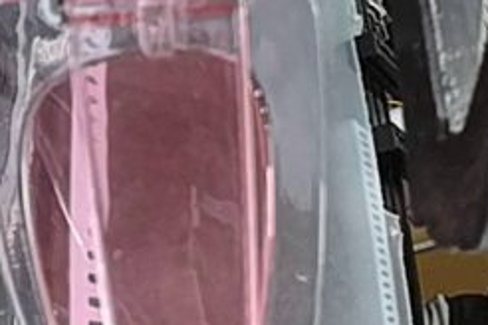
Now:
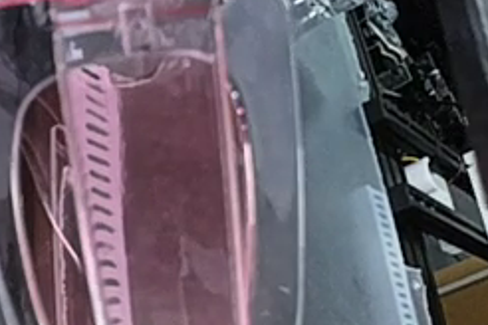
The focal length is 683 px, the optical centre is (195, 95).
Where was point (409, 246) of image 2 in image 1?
[389, 190]
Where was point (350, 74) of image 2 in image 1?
[344, 6]
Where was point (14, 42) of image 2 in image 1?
moved
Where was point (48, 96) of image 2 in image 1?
moved
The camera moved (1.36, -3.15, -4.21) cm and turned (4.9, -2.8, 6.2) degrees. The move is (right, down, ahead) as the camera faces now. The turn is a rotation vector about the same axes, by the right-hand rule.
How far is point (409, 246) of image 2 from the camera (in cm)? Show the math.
In image 1: (389, 190)
Lens distortion: too large to triangulate
Estimated depth ≈ 70.9 cm
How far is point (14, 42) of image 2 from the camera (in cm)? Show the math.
In image 1: it moved, so can't triangulate
Estimated depth ≈ 8.0 cm
